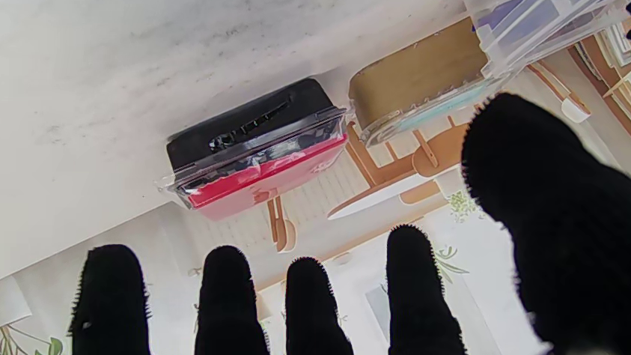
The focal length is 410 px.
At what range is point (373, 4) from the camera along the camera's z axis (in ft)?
0.84

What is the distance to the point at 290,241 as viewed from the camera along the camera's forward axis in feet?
2.02

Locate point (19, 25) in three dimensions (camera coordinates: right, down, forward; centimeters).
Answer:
(-10.2, -5.3, 15.1)

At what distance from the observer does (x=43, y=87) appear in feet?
0.63

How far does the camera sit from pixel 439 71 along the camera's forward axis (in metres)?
0.36

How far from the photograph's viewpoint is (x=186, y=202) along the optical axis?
327 mm

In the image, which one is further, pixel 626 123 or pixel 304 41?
pixel 626 123

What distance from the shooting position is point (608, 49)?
0.73m

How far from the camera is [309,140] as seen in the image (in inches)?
12.73

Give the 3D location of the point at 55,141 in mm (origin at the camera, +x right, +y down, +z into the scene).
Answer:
(-148, -20, 247)

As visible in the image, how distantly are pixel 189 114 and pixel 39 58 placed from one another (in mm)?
128

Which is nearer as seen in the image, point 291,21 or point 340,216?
point 291,21

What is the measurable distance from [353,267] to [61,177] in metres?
0.41

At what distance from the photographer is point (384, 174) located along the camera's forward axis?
2.093 ft

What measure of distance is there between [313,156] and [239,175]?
0.202ft

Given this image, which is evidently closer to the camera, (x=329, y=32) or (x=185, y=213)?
(x=329, y=32)

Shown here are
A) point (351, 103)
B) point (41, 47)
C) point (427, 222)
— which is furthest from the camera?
point (427, 222)

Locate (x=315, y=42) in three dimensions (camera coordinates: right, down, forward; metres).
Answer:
(0.001, -0.089, 0.274)

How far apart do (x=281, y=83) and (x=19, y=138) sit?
0.17m

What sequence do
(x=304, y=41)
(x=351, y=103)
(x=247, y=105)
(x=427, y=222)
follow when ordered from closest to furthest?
(x=304, y=41), (x=247, y=105), (x=351, y=103), (x=427, y=222)

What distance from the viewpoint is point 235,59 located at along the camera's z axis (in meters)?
0.25

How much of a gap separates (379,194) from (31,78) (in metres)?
0.50
